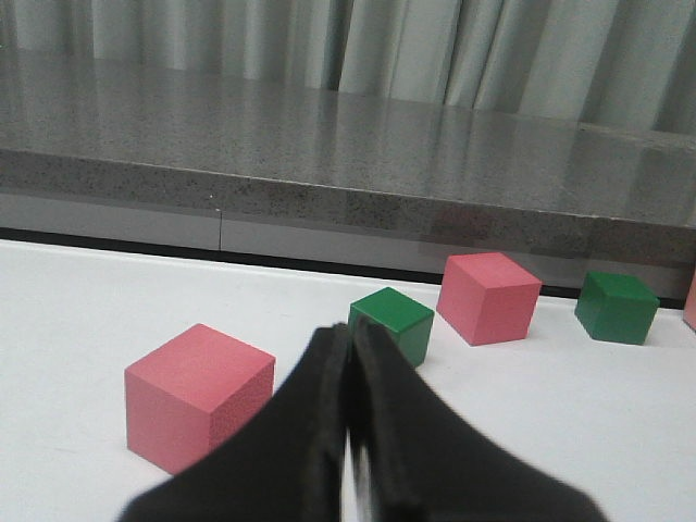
Input: How far from the tips of my gripper is the green cube at pixel (407, 320) in inches? Digits only.
Output: 11.5
Input: How far ahead of the fingertips is the pink cube at pixel (194, 390), measured along the gripper's pointing direction in inches? Digits only.
Output: 5.8
Input: The pink cube at pixel (194, 390) is on the left or the right of the end effector?
Output: left
